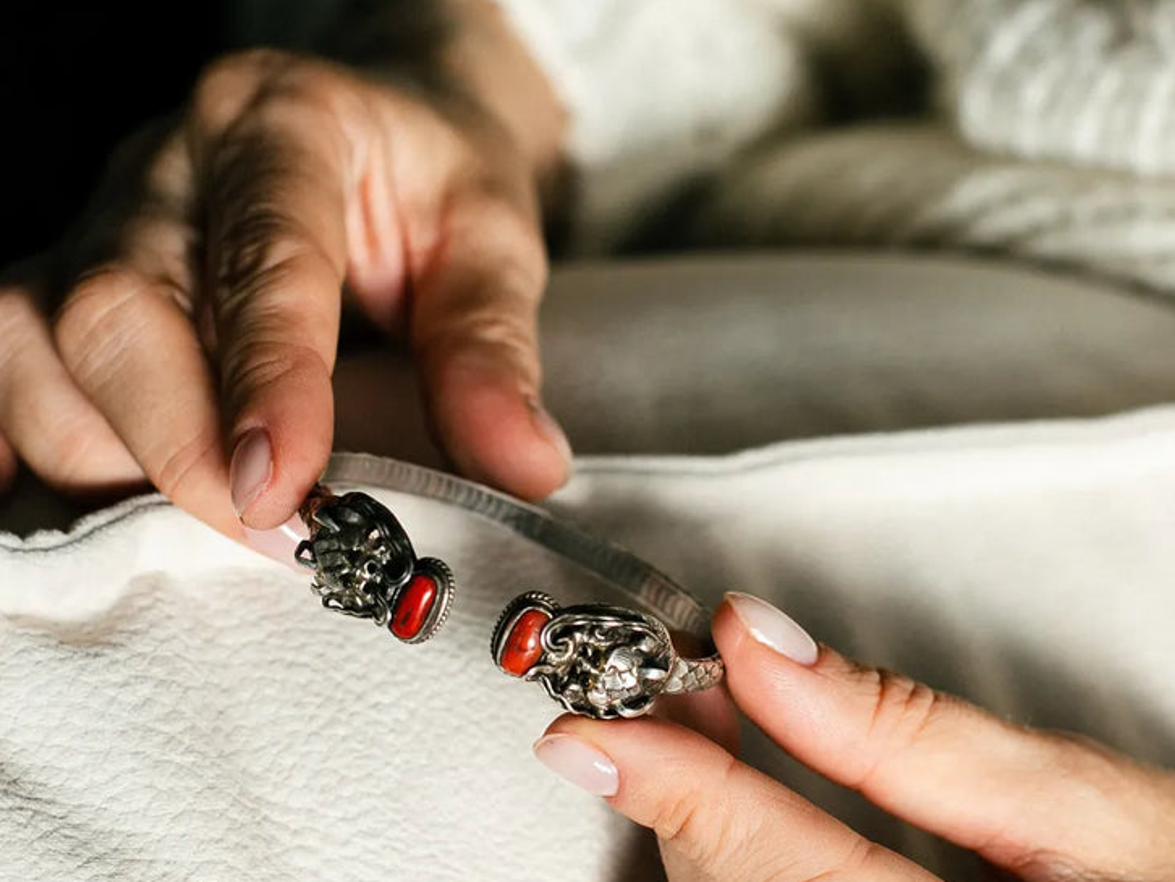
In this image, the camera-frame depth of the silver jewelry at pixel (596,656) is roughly 11.0 inches.
